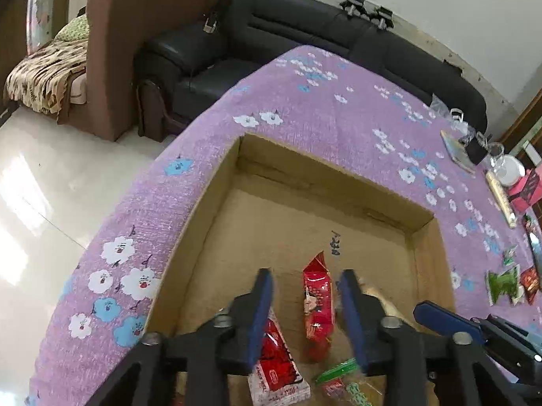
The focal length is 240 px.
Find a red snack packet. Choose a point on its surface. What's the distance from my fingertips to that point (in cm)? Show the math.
Where the fingertips would meet: at (305, 275), depth: about 13.1 cm
Red snack packet: at (318, 303), depth: about 13.5 cm
Ahead = object depth - fingertip depth = 13.5 - 13.1 = 0.4 cm
Right of the fingertips: about 0.8 cm
Down from the fingertips: about 1.9 cm
Total distance = sqrt(ahead^2 + right^2 + down^2) = sqrt(0.4^2 + 0.8^2 + 1.9^2) = 2.1 cm
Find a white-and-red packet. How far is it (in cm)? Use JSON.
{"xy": [278, 374], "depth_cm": 10.7}
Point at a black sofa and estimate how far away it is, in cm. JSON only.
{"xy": [309, 28], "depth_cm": 104.2}
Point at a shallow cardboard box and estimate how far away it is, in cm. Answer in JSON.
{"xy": [424, 252], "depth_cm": 21.5}
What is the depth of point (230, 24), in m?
1.004
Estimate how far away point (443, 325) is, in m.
0.134
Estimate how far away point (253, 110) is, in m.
0.251
